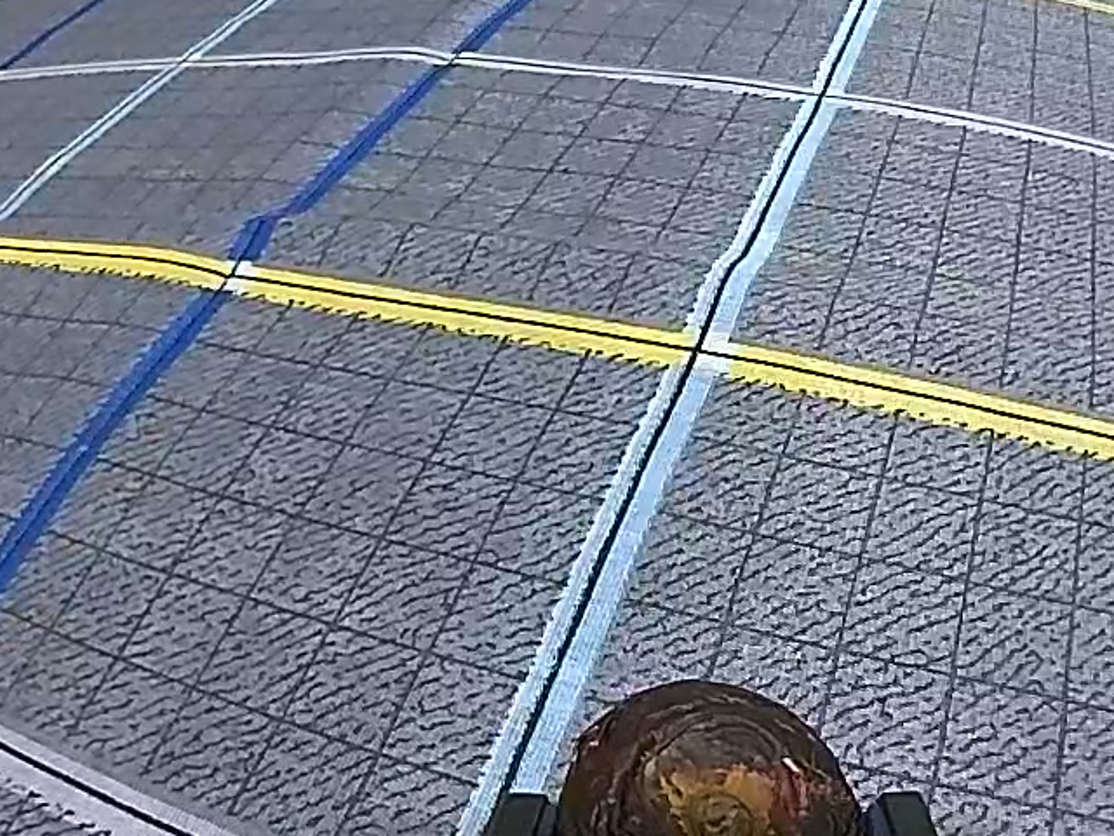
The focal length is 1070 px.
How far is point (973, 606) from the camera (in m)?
0.151
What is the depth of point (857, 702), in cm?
14.1
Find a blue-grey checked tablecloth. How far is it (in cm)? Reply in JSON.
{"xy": [892, 246], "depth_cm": 20.8}
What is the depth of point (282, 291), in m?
0.202
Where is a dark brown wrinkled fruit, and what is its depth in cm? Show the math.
Location: (712, 829)
Endpoints: (562, 821), (859, 829)
Size in pixels = √((859 - 562)² + (829 - 821)²) = 297 px
True size ≈ 3.2 cm
Depth = focal length × true size / size in pixels = 1070 × 3.2 / 297 = 11.5 cm
